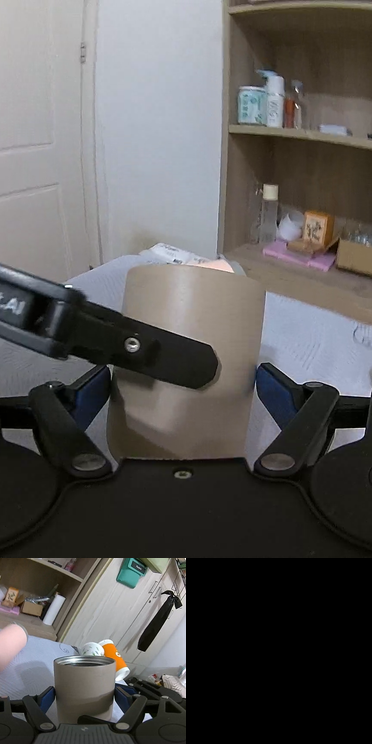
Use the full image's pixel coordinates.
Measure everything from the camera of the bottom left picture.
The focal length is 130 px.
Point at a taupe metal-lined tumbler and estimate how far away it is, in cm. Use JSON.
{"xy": [84, 684], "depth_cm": 11.2}
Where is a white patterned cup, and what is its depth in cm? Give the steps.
Location: (93, 649)
Edge pixels: (81, 648), (103, 649)
Apparent size = sqrt((103 - 81)**2 + (649 - 648)**2) = 22 px
Real size ~ 6.8 cm
Depth = focal length * real size / apparent size = 130 * 6.8 / 22 = 40.2 cm
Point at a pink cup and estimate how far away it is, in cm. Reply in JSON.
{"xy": [2, 650], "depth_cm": 17.7}
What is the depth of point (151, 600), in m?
0.70
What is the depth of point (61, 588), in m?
0.72
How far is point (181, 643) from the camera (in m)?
1.07
